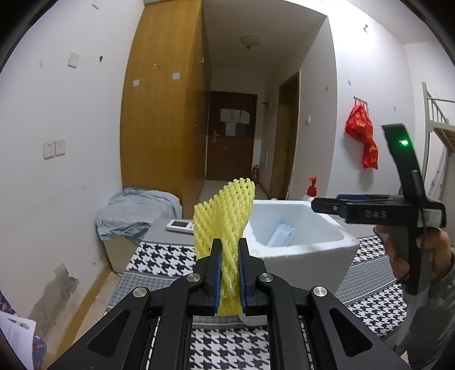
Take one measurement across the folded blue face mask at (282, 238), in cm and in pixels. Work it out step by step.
True size ≈ 3.6 cm
Edges: (273, 233), (289, 242)
Size in the image = sqrt((289 - 273)^2 + (242 - 233)^2) = 18 px
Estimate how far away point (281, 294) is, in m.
0.07
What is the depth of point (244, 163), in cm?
394.2
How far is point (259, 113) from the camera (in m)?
3.56
